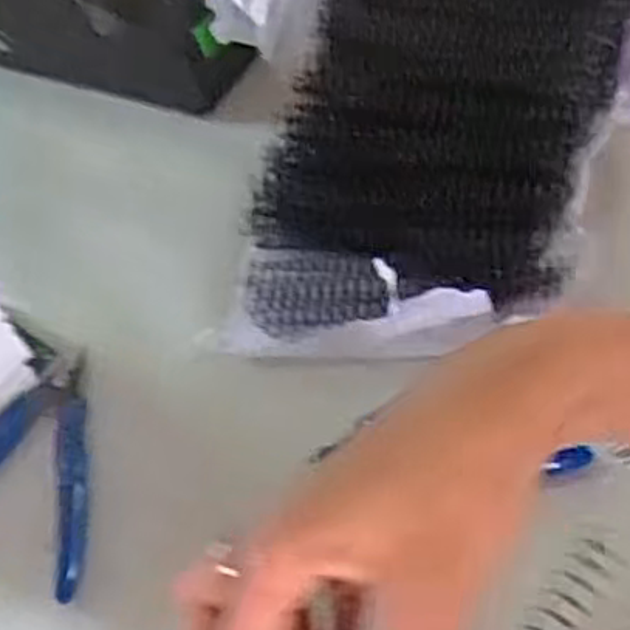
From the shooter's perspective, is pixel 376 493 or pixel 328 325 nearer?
pixel 376 493

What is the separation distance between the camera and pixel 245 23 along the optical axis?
54.2cm

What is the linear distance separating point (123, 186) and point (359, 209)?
15.3 cm

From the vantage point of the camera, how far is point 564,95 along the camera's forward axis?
0.48 metres

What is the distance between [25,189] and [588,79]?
32.5 centimetres

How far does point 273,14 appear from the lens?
540mm

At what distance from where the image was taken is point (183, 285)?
1.687 feet

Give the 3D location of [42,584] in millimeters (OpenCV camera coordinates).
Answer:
(-112, 111, 434)

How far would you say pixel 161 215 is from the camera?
547 mm

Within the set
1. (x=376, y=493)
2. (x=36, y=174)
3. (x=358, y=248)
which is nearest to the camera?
(x=376, y=493)

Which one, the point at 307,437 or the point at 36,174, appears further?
the point at 36,174

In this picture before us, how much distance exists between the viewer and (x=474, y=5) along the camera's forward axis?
0.51 meters

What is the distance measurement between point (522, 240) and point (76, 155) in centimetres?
28.2

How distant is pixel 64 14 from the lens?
581 millimetres

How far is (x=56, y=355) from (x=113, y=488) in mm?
82

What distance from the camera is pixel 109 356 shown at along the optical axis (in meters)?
0.50

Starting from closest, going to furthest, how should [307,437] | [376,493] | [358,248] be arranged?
[376,493] → [307,437] → [358,248]

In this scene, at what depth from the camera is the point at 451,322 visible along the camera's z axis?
45.8 centimetres

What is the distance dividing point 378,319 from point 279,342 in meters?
0.05

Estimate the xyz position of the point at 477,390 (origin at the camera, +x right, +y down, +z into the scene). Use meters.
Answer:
(0.047, 0.022, 0.284)

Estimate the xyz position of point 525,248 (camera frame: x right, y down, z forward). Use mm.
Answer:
(101, -32, 461)

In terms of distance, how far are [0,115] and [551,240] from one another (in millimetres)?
364
